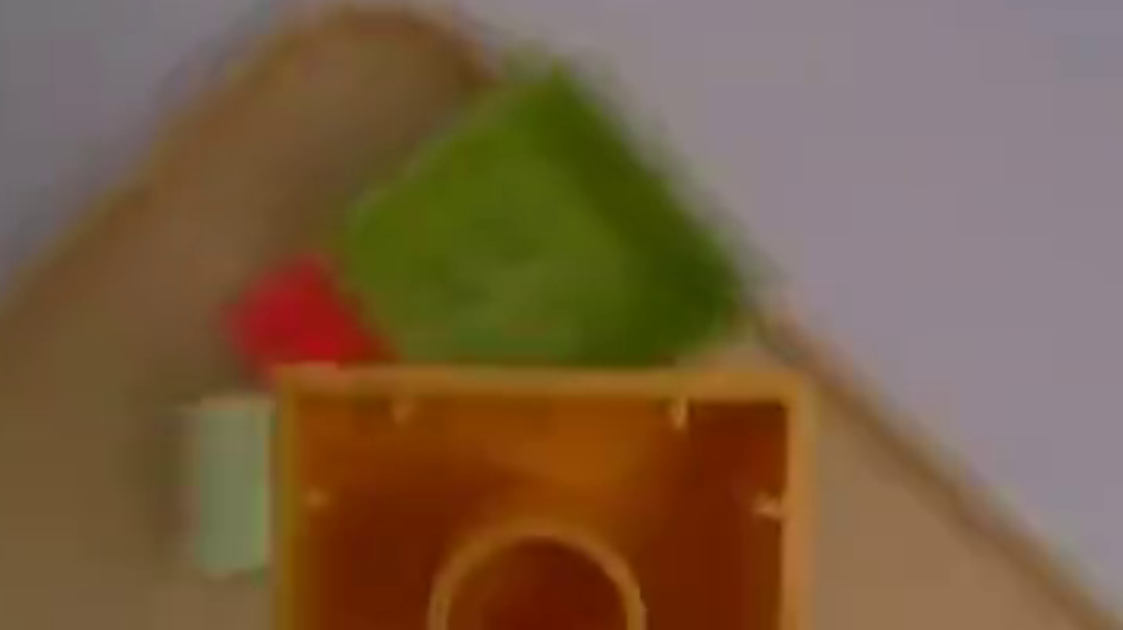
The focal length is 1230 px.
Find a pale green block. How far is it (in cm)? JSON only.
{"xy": [233, 424], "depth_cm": 22.9}
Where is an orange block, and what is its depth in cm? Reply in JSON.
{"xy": [541, 565], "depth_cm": 7.4}
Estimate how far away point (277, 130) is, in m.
0.25
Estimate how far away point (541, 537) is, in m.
0.07
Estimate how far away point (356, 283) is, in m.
0.23
